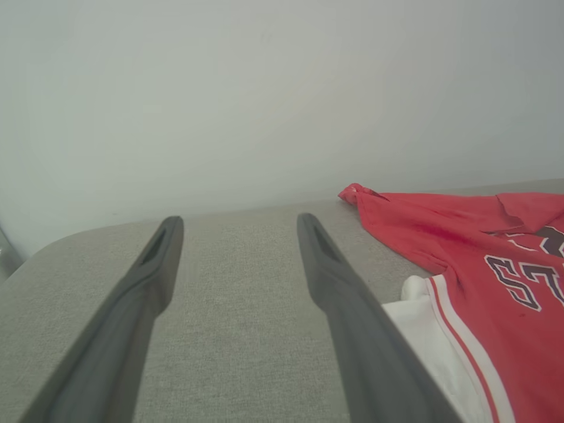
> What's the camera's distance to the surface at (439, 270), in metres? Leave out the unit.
0.301
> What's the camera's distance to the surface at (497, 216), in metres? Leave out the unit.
0.383
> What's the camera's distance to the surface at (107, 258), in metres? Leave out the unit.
0.366
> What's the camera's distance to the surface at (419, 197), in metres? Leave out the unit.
0.446
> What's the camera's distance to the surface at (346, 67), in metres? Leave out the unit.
0.533
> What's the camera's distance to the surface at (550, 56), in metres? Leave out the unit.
0.574
